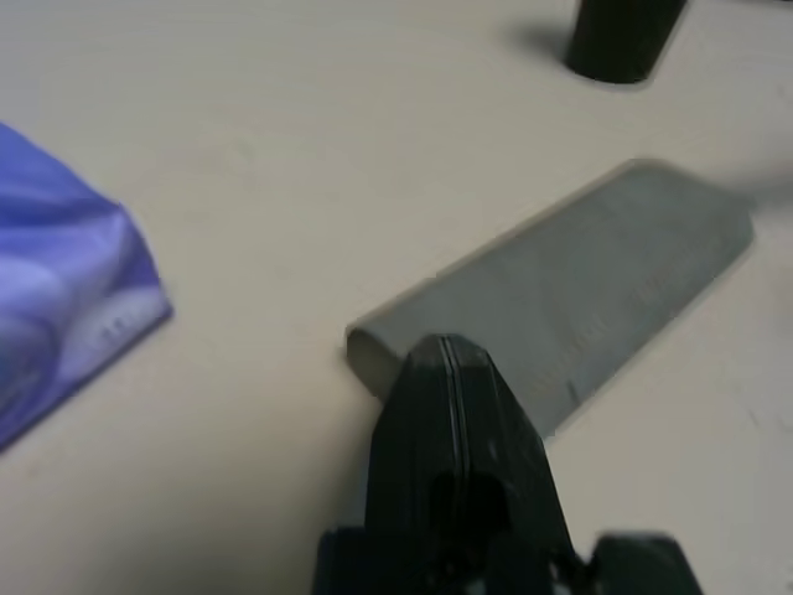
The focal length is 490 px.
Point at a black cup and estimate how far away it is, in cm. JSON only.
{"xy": [621, 36], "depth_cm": 29.5}
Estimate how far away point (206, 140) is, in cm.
24.1
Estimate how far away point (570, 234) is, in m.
0.16
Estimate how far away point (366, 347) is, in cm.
12.9
